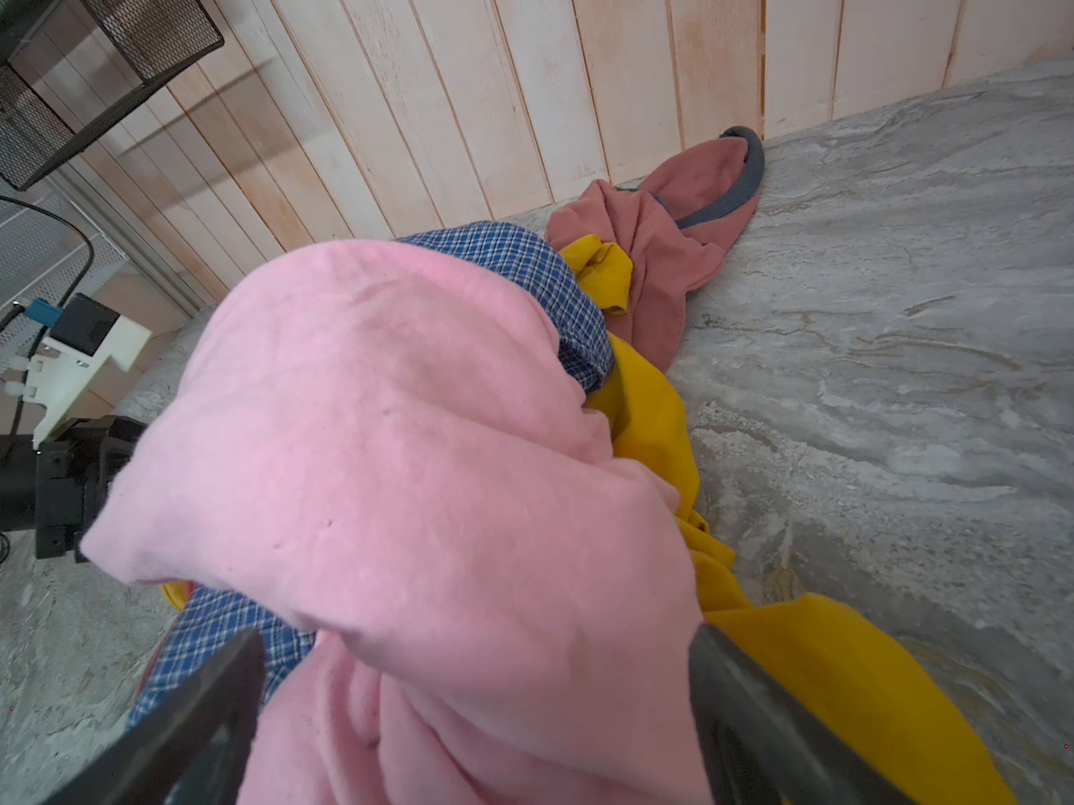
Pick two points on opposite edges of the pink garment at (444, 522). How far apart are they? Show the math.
True size ~ 19.6 cm
Opposite edges: (94, 524), (674, 521)
Size in pixels = sqrt((674 - 94)**2 + (524 - 521)**2) = 580 px
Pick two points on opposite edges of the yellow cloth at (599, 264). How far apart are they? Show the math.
True size ~ 5.1 cm
Opposite edges: (582, 236), (626, 307)
Size in pixels = sqrt((626 - 582)**2 + (307 - 236)**2) = 84 px
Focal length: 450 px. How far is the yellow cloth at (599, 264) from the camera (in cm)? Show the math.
Depth = focal length * true size / size in pixels = 450 * 5.1 / 84 = 27.3 cm
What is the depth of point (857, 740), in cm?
14.1
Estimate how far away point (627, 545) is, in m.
0.122
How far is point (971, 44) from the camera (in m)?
0.332
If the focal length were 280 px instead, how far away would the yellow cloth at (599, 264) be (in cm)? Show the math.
Depth = focal length * true size / size in pixels = 280 * 5.1 / 84 = 17.0 cm
